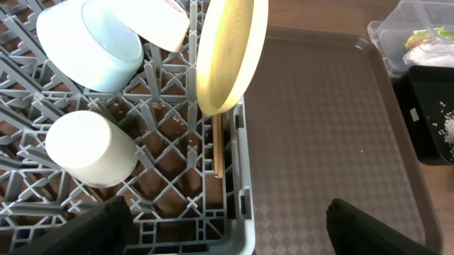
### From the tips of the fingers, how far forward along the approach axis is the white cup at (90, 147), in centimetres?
11.5 centimetres ahead.

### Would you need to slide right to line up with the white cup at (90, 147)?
no

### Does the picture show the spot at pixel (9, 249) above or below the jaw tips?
In the picture, the spot at pixel (9, 249) is below the jaw tips.

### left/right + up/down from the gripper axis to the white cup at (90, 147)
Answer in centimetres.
It's 13.0 centimetres left and 4.0 centimetres down in the gripper's frame.

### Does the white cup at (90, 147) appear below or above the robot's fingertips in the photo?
The white cup at (90, 147) appears above the robot's fingertips in the photo.

